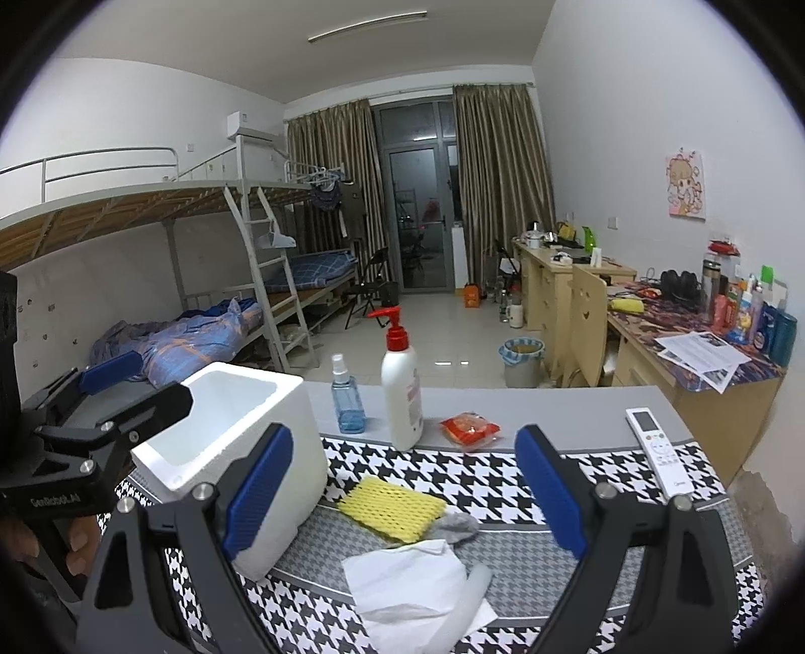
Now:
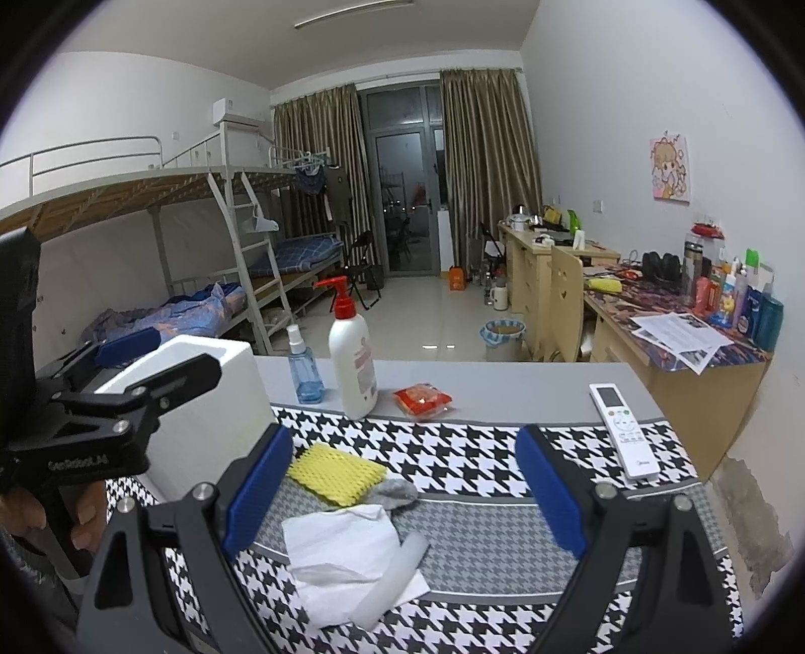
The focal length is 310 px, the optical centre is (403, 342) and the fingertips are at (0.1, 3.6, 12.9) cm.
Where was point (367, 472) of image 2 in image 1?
[428, 507]
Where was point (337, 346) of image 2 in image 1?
[390, 378]
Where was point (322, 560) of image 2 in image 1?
[395, 600]
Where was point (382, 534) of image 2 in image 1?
[448, 568]
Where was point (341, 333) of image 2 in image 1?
[395, 366]
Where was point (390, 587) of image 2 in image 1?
[461, 618]
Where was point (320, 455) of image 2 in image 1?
[373, 489]
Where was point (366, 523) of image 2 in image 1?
[431, 558]
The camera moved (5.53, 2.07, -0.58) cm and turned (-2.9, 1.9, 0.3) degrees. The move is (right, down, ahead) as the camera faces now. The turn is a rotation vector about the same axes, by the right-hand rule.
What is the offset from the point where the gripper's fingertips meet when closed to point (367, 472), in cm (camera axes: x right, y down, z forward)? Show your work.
Match in image 1: (428, 507)
Lens distortion: too large to triangulate
Estimated depth: about 30.5 cm
Right of the camera: about -3.8 cm
Down from the camera: about 13.7 cm
Offset = (right, down, depth) - fingertips = (-3.8, 13.7, 30.5) - (0.1, 3.6, 12.9) = (-3.9, 10.1, 17.6) cm
If I closed now, would that point be between the fingertips? no
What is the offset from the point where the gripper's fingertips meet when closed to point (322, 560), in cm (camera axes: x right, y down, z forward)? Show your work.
Match in image 1: (395, 600)
Lens distortion: too large to triangulate
Estimated depth: about 22.1 cm
Right of the camera: about -7.3 cm
Down from the camera: about 19.7 cm
Offset = (right, down, depth) - fingertips = (-7.3, 19.7, 22.1) - (0.1, 3.6, 12.9) = (-7.4, 16.1, 9.2) cm
If I closed now, would that point be between the fingertips? no
